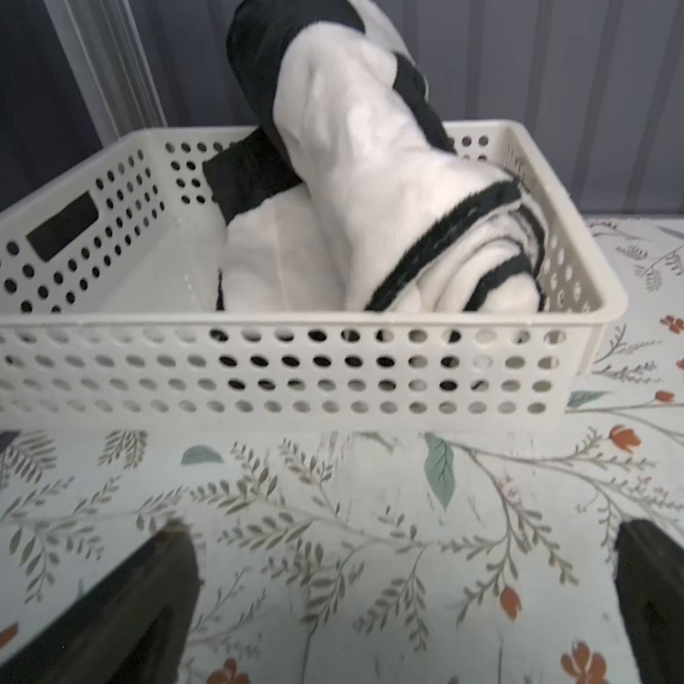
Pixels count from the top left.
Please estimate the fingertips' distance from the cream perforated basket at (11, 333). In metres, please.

0.199 m away.

